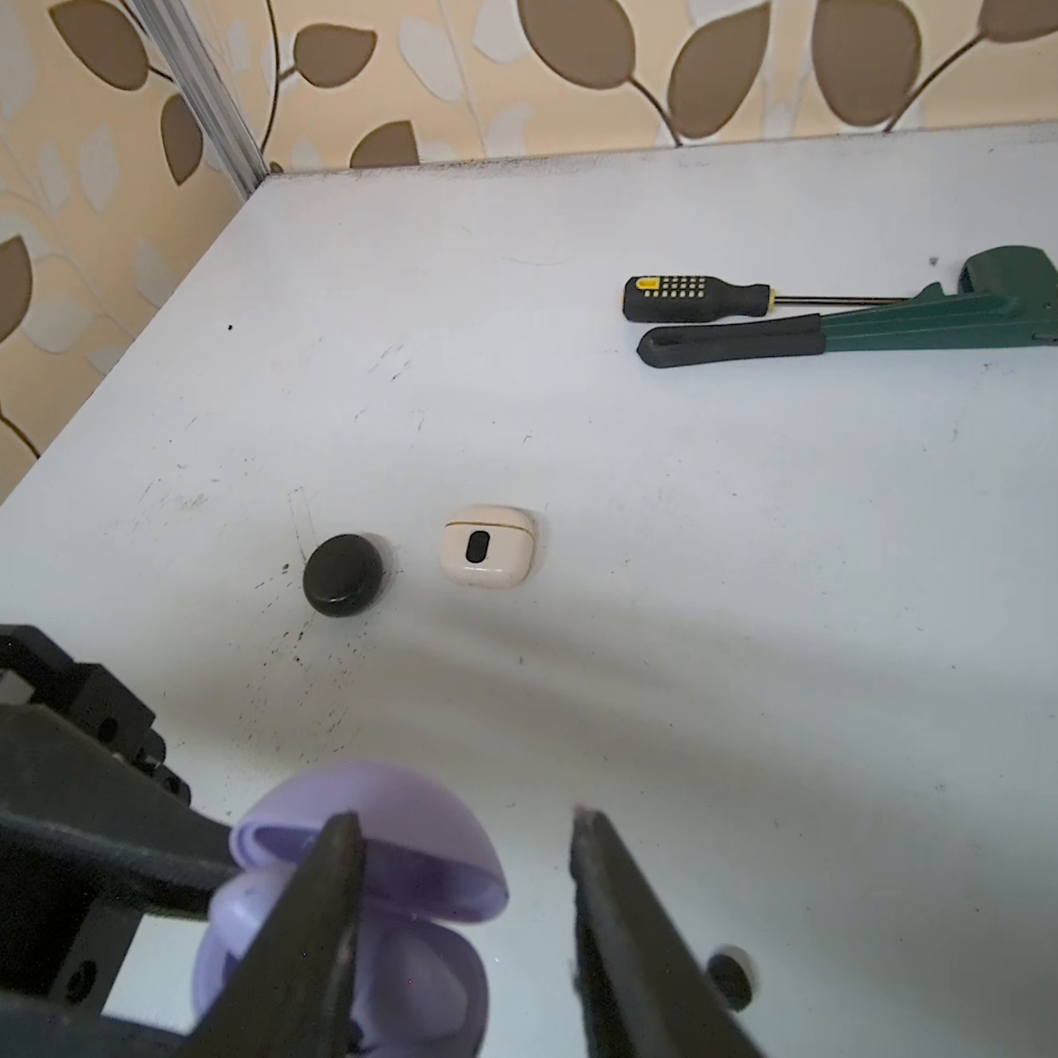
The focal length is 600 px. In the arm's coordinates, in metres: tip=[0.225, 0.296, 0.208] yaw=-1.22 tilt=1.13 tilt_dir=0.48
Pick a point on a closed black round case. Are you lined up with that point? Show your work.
Closed black round case: at (345, 574)
Where the gripper would land if lowered straight down: (468, 854)
Offset right in the image ≈ -0.119 m
Offset up in the image ≈ 0.168 m
Image right, in the arm's axes = (cos(yaw), sin(yaw)) = (cos(-1.22), sin(-1.22)) = (0.344, -0.939)
Image up, in the arm's axes = (-sin(yaw), cos(yaw)) = (0.939, 0.344)
Move = offset right × image right + offset up × image up = -0.119 × (0.344, -0.939) + 0.168 × (0.939, 0.344) = (0.117, 0.170) m
Goal = tip + move = (0.225, 0.296) + (0.117, 0.170) = (0.342, 0.466) m
Length of the move = √(0.117² + 0.170²) = 0.206 m
Lined up (within 0.02 m)? 0.206 ≥ 0.02, so no
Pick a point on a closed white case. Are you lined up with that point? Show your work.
Closed white case: at (485, 547)
Where the gripper would land if lowered straight down: (468, 854)
Offset right in the image ≈ -0.032 m, ignoring height (the point only appears right of the landing spot because of the viewpoint)
Offset up in the image ≈ 0.166 m
Image right, in the arm's axes = (cos(yaw), sin(yaw)) = (cos(-1.22), sin(-1.22)) = (0.344, -0.939)
Image up, in the arm's axes = (-sin(yaw), cos(yaw)) = (0.939, 0.344)
Move = offset right × image right + offset up × image up = -0.032 × (0.344, -0.939) + 0.166 × (0.939, 0.344) = (0.145, 0.087) m
Goal = tip + move = (0.225, 0.296) + (0.145, 0.087) = (0.370, 0.383) m
Length of the move = √(0.145² + 0.087²) = 0.169 m
Lined up (within 0.02 m)? 0.169 ≥ 0.02, so no
